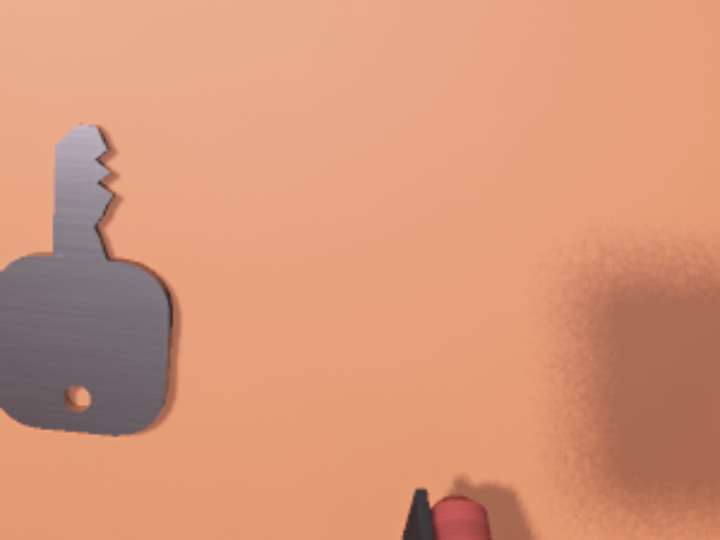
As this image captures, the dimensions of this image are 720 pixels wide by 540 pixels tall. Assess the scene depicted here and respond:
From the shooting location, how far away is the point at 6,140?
0.130 metres

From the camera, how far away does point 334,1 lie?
0.422ft

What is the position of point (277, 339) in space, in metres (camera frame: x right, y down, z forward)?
(-0.012, 0.010, 0.136)

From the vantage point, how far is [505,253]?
13.5cm

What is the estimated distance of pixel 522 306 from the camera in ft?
0.448

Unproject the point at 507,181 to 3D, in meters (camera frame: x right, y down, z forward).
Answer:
(0.020, -0.012, 0.134)

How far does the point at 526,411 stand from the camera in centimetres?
13.9

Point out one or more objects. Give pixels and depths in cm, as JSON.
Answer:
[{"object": "tray", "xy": [392, 258], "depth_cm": 13.5}, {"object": "key", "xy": [80, 315], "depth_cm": 13.2}]

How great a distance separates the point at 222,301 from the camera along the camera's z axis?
0.443ft

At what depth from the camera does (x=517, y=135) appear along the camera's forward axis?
0.435 ft

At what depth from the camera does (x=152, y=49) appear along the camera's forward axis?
0.129 metres
